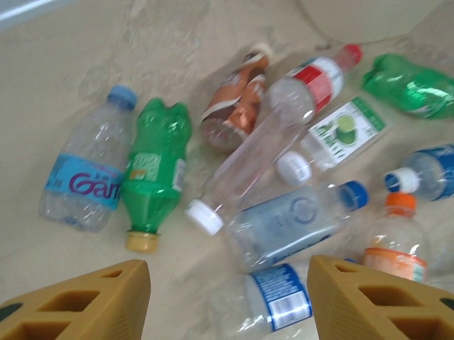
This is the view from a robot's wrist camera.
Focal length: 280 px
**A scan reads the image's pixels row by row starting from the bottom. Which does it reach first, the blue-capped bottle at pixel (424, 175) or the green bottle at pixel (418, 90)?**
The blue-capped bottle

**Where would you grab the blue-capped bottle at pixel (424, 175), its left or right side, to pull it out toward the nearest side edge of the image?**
Right

